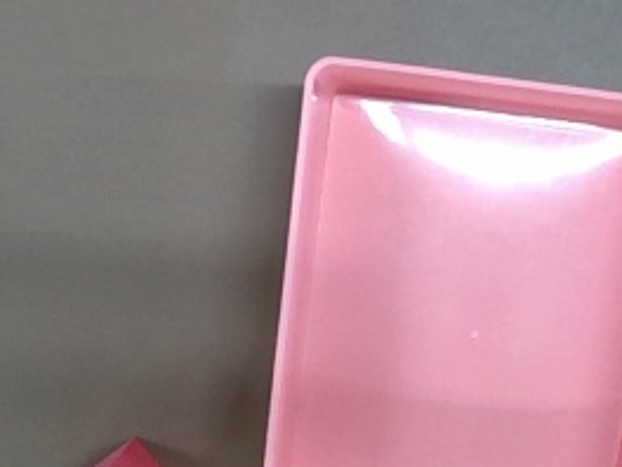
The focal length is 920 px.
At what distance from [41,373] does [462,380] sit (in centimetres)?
28.2

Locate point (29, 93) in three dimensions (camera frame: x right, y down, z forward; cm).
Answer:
(-18.0, -8.9, 60.2)

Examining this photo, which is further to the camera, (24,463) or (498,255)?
(24,463)

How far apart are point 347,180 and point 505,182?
4.00 inches

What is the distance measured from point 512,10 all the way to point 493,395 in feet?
0.818

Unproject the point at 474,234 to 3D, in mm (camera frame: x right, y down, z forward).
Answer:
(107, 1, 588)

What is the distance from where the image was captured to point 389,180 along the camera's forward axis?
1.933ft

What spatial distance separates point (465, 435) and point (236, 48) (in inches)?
11.57

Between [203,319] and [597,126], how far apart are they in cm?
28.4

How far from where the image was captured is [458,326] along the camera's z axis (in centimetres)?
59.5

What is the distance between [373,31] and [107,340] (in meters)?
0.267

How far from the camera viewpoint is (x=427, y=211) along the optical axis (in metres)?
0.589

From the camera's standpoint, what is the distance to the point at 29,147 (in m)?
0.606

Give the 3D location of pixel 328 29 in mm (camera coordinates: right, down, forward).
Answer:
(12, -129, 585)

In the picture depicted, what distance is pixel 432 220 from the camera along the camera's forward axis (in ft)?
1.935

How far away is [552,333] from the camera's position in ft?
1.938

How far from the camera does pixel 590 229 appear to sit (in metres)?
0.582

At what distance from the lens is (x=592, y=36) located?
0.573 meters

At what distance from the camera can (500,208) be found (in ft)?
1.920
